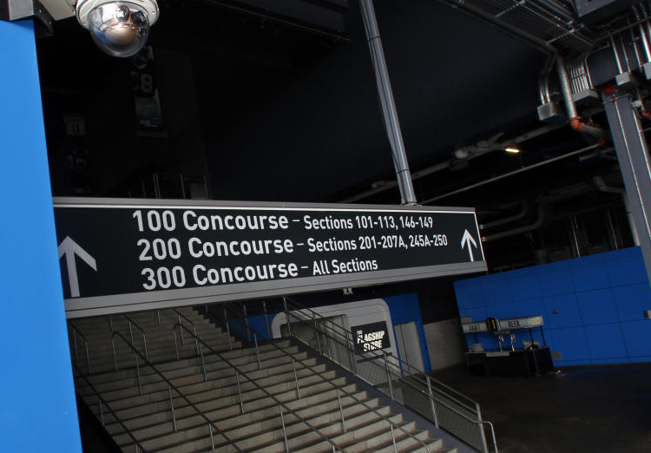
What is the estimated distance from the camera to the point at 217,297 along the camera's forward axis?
237 cm

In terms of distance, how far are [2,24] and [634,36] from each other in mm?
8237

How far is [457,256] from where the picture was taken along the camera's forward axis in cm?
378

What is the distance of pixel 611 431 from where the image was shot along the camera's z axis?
31.2ft

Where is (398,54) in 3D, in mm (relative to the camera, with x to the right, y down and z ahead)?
(1406, -3306, 10525)

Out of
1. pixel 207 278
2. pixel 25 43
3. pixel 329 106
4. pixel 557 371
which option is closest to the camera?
pixel 25 43

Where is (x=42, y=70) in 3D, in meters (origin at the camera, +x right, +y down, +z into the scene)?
(-8.75, -4.83, 17.05)

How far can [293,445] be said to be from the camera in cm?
882

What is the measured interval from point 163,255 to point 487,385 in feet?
50.3

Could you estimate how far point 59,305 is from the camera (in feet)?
5.05

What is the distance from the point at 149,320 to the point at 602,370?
12091mm

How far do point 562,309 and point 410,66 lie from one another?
1039 centimetres

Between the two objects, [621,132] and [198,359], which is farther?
[198,359]

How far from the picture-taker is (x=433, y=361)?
20378mm

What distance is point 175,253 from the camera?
7.61 ft

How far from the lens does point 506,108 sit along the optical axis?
908 centimetres

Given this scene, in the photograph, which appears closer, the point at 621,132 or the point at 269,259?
the point at 269,259

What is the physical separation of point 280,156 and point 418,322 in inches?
382

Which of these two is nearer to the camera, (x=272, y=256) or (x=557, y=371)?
(x=272, y=256)

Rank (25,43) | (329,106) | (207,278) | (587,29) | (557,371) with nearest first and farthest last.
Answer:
(25,43) < (207,278) < (587,29) < (329,106) < (557,371)

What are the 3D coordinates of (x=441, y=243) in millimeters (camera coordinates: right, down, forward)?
(768, 111, 3691)

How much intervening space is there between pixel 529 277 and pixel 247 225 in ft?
55.1

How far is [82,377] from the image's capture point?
28.5ft
